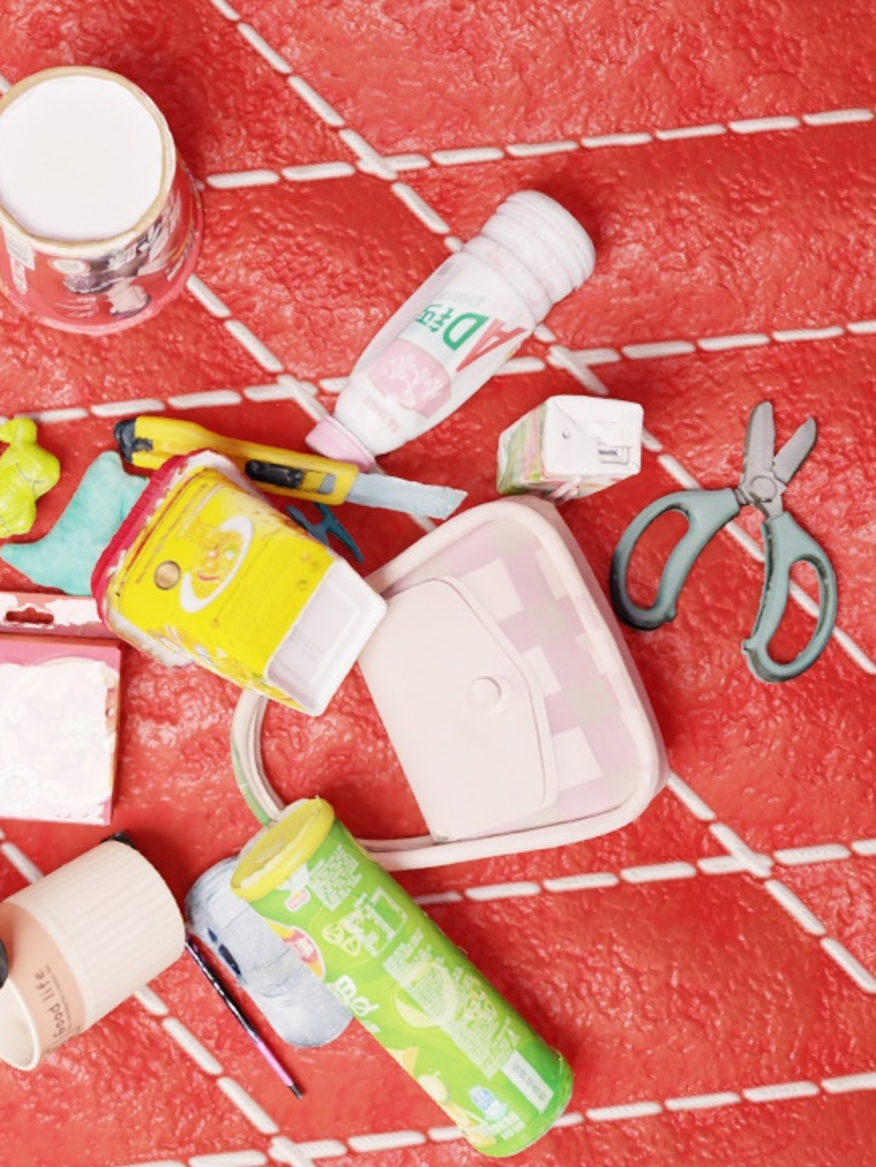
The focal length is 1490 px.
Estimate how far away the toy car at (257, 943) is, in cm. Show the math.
Opposite edges: (201, 874), (326, 1044)
Real size parallel to the image plane ≈ 12.1 cm
Size in pixels = √((326 − 201)² + (1044 − 874)²) = 211 px
Depth = focal length × real size ÷ size in pixels = 1490 × 12.1 ÷ 211 = 85.4 cm
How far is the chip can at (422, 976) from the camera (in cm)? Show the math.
Opposite edges: (260, 831), (547, 1132)
Real size parallel to the image plane ≈ 23.0 cm
Size in pixels = √((547 − 260)² + (1132 − 831)²) = 416 px
Depth = focal length × real size ÷ size in pixels = 1490 × 23.0 ÷ 416 = 82.4 cm
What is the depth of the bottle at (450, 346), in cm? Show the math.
Opposite edges: (569, 213), (328, 457)
Real size parallel to the image plane ≈ 20.2 cm
Size in pixels = √((569 − 328)² + (457 − 213)²) = 343 px
Depth = focal length × real size ÷ size in pixels = 1490 × 20.2 ÷ 343 = 87.7 cm
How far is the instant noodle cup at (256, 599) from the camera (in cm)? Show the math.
Opposite edges: (124, 519), (353, 665)
Real size parallel to the image plane ≈ 14.9 cm
Size in pixels = √((353 − 124)² + (665 − 519)²) = 272 px
Depth = focal length × real size ÷ size in pixels = 1490 × 14.9 ÷ 272 = 81.6 cm
